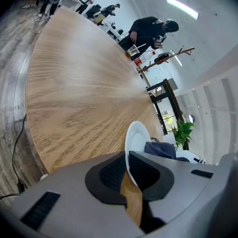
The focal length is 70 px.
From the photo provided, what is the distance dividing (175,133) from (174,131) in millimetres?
24

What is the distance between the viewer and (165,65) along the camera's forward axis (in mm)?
3370

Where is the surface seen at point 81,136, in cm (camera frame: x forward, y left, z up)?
(7.6, 4.4, -2.1)

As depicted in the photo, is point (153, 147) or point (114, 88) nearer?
point (153, 147)

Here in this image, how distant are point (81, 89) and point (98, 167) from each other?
10.2cm

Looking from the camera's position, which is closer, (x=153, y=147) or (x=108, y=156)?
(x=108, y=156)

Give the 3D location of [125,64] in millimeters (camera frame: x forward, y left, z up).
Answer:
(342, -30, 315)

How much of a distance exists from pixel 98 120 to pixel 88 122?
0.02 m

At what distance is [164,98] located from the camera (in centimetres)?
70.5

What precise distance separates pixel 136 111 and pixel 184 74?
536.9cm

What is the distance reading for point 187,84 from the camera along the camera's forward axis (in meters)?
2.87

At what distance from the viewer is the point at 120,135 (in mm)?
131

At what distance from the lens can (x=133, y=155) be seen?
94 mm

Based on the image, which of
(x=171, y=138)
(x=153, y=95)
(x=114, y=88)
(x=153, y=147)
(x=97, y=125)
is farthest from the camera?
(x=153, y=95)

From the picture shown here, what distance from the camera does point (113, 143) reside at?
11.0cm

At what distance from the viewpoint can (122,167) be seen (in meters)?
0.09

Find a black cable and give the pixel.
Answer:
(16, 142)

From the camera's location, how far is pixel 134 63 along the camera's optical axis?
19.04 inches
